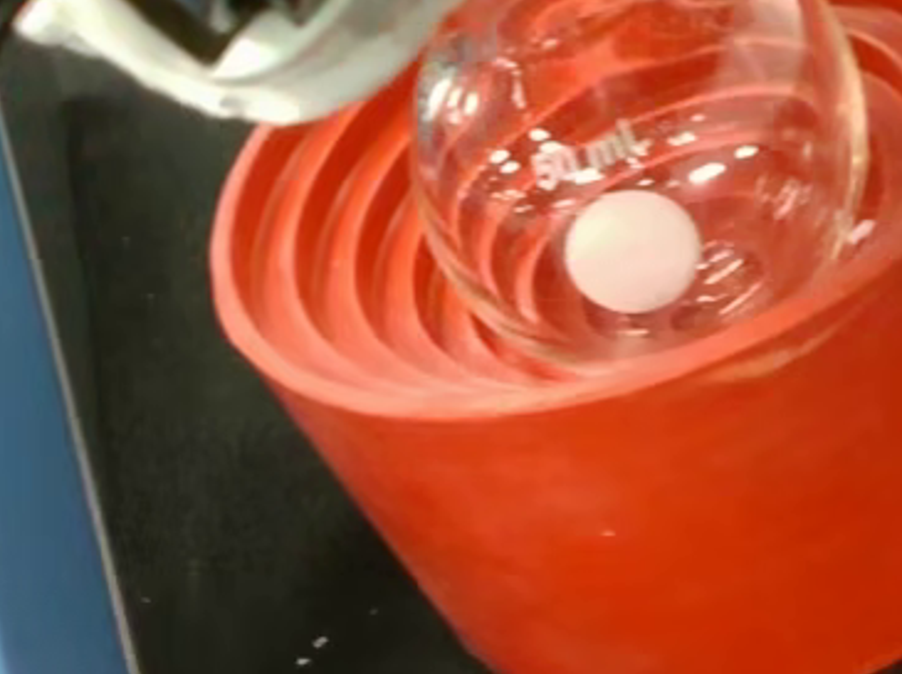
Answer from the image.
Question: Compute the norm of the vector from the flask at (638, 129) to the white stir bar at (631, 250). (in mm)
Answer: approx. 12 mm

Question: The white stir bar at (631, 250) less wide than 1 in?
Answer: yes

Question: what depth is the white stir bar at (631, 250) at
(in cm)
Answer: approx. 14.6 cm

